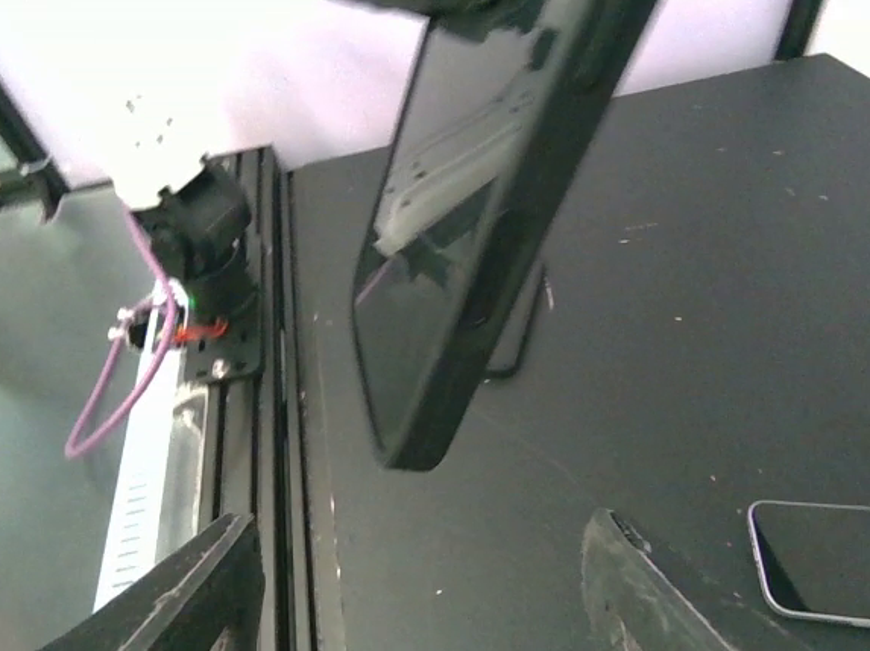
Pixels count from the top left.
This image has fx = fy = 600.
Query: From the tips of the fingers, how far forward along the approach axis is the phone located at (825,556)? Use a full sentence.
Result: In the pointing direction, the distance still to close between the jaws and the phone located at (825,556) is 19.8 centimetres.
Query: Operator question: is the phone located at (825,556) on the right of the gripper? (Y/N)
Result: Y
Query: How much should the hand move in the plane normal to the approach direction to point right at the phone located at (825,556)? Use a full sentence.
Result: Aligning the claw with the phone located at (825,556) in the end effector's frame takes 25.1 centimetres to the right and 20.6 centimetres down.
